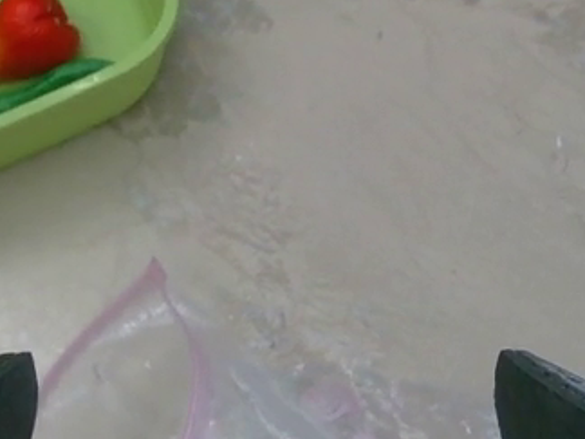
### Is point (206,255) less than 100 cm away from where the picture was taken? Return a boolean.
true

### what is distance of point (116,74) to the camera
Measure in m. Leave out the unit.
0.457

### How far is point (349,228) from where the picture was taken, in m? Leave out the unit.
0.507

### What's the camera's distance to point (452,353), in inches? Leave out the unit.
18.7

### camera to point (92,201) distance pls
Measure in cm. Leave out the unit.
51.0

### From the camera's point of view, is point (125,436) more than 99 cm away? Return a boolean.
false

